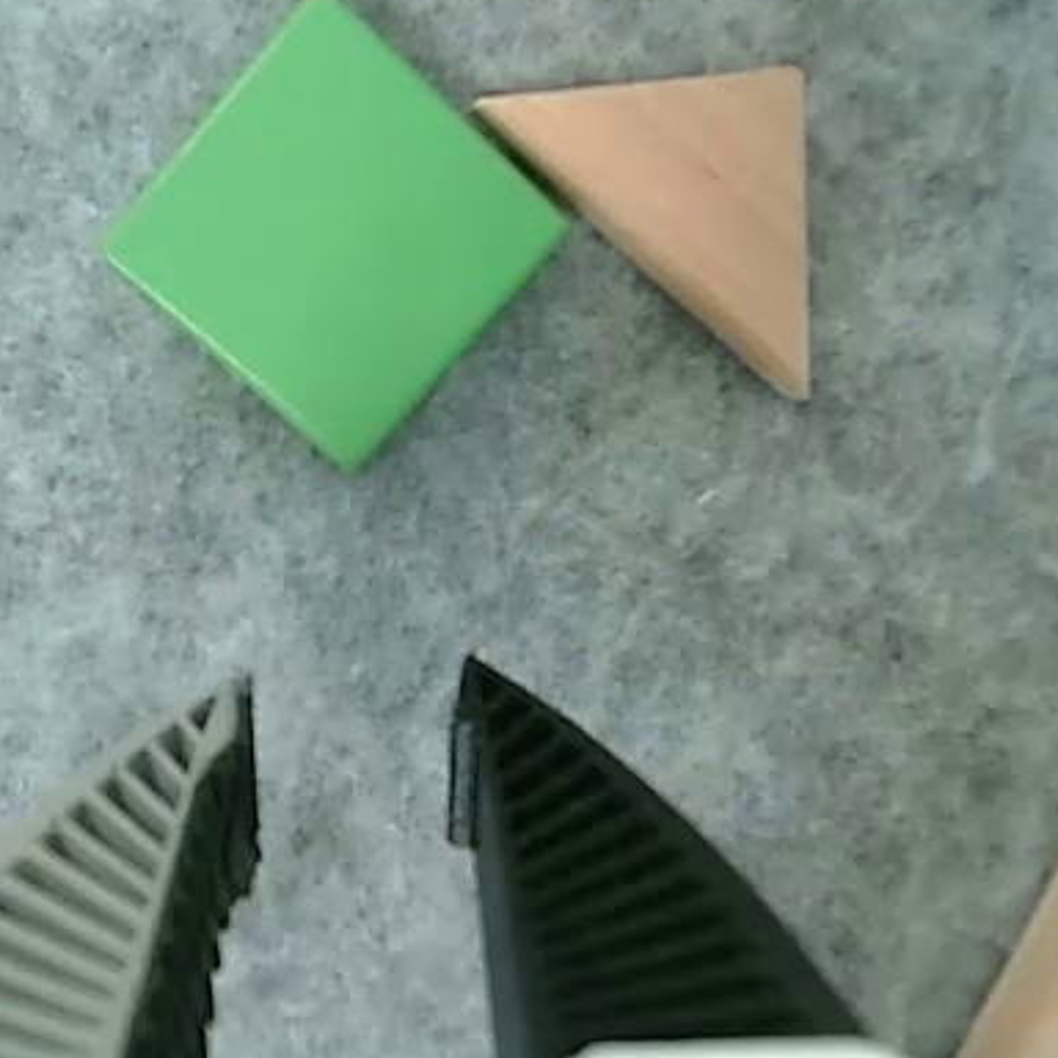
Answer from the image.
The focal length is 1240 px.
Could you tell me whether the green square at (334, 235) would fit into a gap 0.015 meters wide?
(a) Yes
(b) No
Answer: (b)
